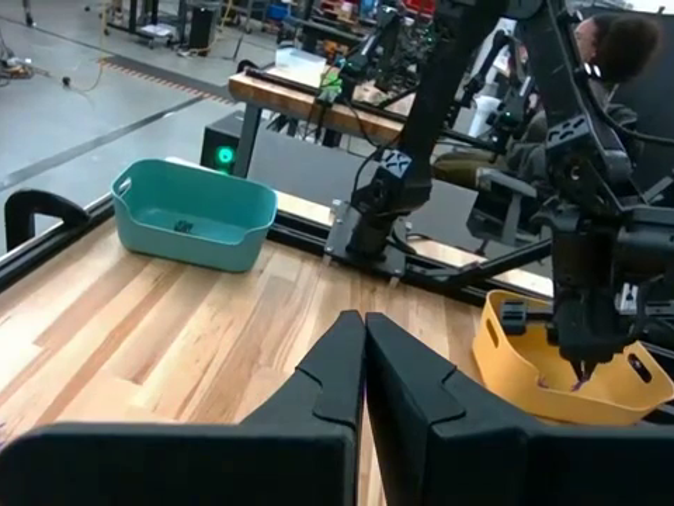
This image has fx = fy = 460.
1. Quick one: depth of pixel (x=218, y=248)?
0.6m
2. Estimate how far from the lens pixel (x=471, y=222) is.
1.8m
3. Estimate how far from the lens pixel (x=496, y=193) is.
1.8m
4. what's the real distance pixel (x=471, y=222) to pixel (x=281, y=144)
0.8m
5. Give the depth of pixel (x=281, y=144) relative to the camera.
1.7m
